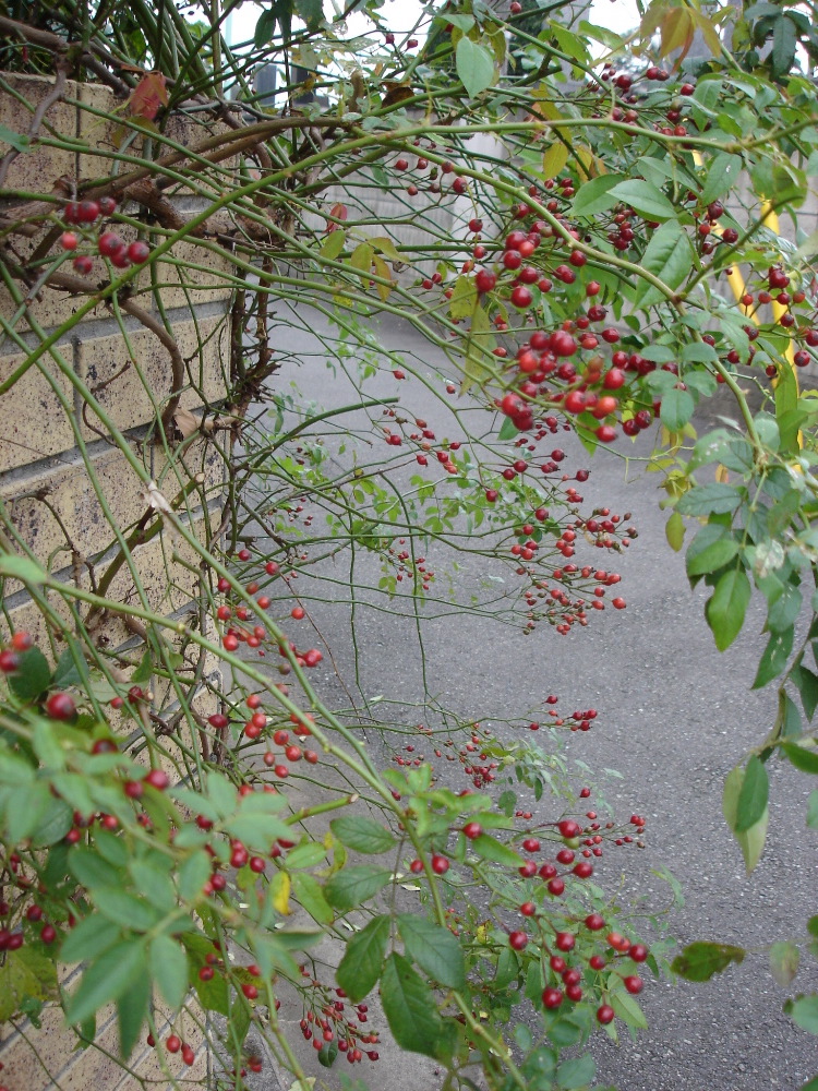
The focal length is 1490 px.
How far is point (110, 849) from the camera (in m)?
0.56
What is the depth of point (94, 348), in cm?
96.8
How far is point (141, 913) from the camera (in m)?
0.54
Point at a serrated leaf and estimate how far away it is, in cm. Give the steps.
Pixel: (409, 1007)
Opposite edges: (391, 955), (428, 1056)
Apparent size = sqrt((428 - 391)^2 + (1056 - 955)^2) = 108 px
Actual size ≈ 4.6 cm
Depth = focal length * actual size / apparent size = 1490 * 4.6 / 108 = 63.5 cm
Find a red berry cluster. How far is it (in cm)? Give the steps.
Pixel: (101, 240)
Opposite edges: (63, 210), (141, 264)
Apparent size = sqrt((141 - 63)^2 + (264 - 210)^2) = 95 px
Actual size ≈ 4.6 cm
Depth = focal length * actual size / apparent size = 1490 * 4.6 / 95 = 72.1 cm
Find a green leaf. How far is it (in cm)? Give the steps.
Pixel: (731, 815)
Opposite edges: (731, 769), (753, 870)
Apparent size = sqrt((753 - 731)^2 + (870 - 769)^2) = 103 px
Actual size ≈ 4.9 cm
Depth = focal length * actual size / apparent size = 1490 * 4.9 / 103 = 70.9 cm
